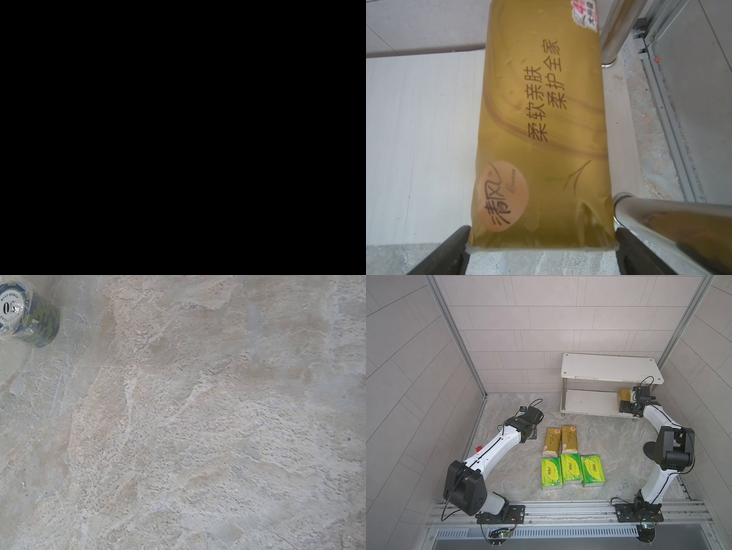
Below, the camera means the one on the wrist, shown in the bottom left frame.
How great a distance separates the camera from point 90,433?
0.858 ft

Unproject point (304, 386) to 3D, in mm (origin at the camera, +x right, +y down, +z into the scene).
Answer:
(79, -18, 242)

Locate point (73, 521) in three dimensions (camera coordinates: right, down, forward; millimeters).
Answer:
(-88, 80, 261)

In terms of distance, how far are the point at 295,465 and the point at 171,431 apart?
0.09 m

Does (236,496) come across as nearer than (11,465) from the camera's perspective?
Yes

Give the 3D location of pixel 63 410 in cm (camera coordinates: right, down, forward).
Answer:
(-10.0, -0.1, 26.5)

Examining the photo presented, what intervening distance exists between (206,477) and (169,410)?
0.171 feet

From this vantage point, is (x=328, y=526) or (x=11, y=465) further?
(x=11, y=465)

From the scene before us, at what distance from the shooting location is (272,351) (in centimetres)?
24.5

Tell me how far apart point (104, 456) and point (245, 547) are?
0.380ft

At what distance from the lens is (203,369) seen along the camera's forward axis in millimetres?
251

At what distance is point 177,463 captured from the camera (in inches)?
9.91

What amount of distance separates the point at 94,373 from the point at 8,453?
0.331ft

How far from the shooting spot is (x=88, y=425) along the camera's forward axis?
0.859 feet

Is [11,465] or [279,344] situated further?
[11,465]

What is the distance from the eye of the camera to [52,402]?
26.7 cm

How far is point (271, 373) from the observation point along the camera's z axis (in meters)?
0.24

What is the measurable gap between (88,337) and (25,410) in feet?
0.27

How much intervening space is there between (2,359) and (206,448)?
192 millimetres

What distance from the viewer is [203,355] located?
25.1 cm

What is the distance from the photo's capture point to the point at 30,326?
22.4 centimetres
